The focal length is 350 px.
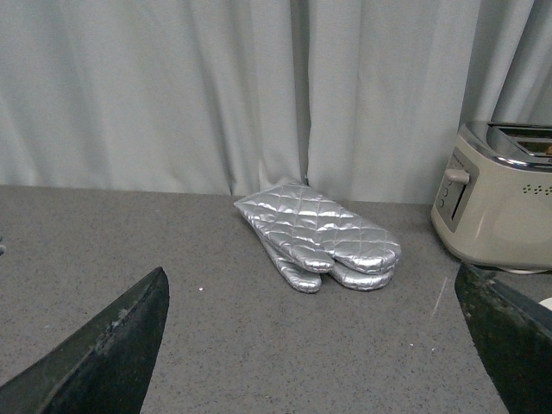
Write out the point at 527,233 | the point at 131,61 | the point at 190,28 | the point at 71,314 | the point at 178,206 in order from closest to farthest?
the point at 71,314, the point at 527,233, the point at 190,28, the point at 131,61, the point at 178,206

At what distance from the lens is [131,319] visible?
0.250 ft

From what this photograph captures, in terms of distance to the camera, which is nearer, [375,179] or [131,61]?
[131,61]

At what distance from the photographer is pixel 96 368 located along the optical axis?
0.213ft

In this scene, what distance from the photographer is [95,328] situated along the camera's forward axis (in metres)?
0.072

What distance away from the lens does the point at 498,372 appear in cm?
8.2

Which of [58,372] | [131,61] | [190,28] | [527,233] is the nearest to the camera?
[58,372]

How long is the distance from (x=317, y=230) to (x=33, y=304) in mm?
412

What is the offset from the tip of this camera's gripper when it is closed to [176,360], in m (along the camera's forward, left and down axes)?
(0.285, 0.122, 0.149)

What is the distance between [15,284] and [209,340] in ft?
0.976

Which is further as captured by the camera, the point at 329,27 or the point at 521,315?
the point at 329,27

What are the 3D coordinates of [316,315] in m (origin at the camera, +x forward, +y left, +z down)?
(0.449, -0.053, 0.134)

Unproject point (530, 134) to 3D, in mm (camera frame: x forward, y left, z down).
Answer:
(533, -398, -122)

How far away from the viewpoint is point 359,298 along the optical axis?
47.5 cm

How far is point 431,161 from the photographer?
62.5 cm

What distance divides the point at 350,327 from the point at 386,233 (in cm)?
16.2

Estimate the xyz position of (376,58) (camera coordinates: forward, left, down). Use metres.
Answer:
(0.550, -0.162, -0.247)

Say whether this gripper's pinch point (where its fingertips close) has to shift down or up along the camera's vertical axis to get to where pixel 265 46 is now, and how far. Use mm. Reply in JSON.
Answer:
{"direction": "up", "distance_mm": 276}

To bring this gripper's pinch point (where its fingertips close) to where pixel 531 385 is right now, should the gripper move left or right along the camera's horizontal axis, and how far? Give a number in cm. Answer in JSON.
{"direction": "right", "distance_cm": 4.4}

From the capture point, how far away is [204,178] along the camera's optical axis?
68.6 cm

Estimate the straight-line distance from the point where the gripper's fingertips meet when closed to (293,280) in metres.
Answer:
0.388

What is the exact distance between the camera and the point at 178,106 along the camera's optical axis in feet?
1.985

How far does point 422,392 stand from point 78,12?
70.5cm

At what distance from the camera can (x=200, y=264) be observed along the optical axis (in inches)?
20.70

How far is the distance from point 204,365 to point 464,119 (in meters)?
0.571

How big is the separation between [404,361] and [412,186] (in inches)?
14.62

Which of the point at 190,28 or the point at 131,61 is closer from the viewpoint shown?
the point at 190,28
